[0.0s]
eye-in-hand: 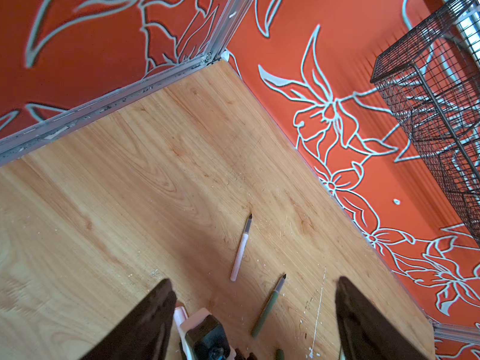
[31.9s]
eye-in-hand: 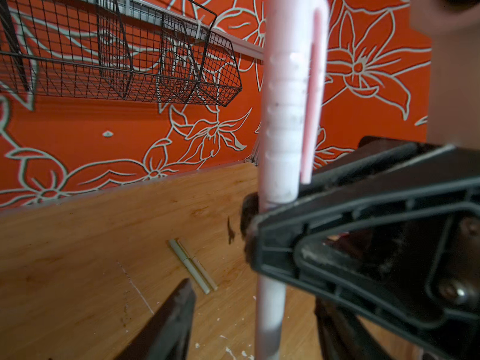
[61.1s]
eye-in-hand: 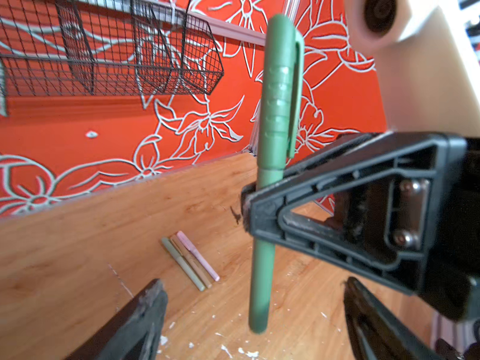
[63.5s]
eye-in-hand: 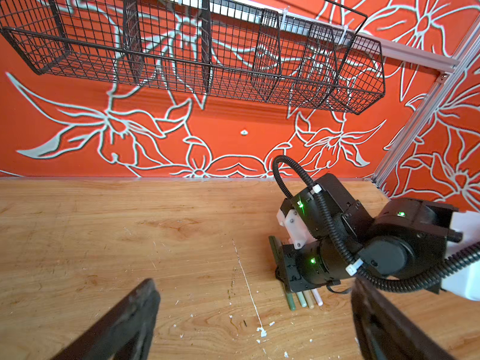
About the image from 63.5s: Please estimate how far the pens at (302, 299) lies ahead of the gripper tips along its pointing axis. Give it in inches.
7.0 inches along the approach axis.
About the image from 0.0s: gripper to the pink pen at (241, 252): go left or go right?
That's left.
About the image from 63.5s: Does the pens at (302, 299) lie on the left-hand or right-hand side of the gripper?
It's right for the pens at (302, 299).
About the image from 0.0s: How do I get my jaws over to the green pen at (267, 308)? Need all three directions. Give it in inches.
Shift 1.3 inches right, 11.5 inches down and 6.7 inches forward.
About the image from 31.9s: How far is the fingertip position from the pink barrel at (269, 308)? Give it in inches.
Estimated at 0.8 inches.
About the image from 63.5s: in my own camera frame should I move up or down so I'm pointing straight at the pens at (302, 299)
Shift down, then it points at the pens at (302, 299).
